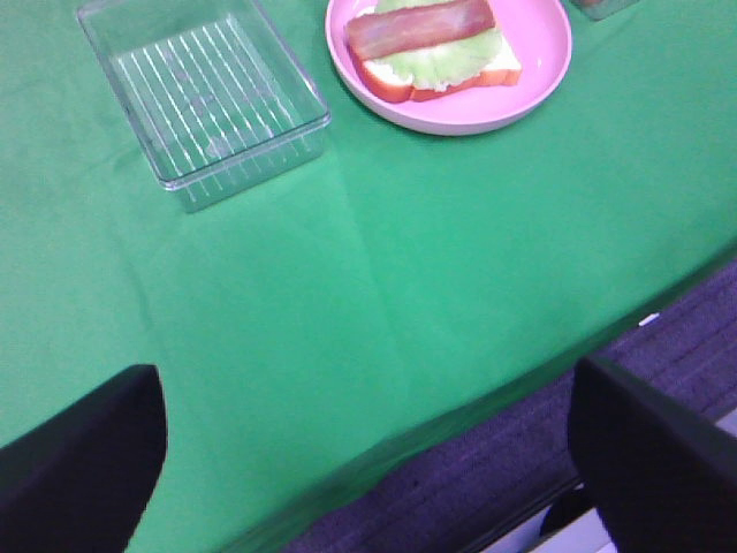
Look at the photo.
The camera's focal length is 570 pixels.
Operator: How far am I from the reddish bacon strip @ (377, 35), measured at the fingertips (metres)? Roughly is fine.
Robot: about 0.42m
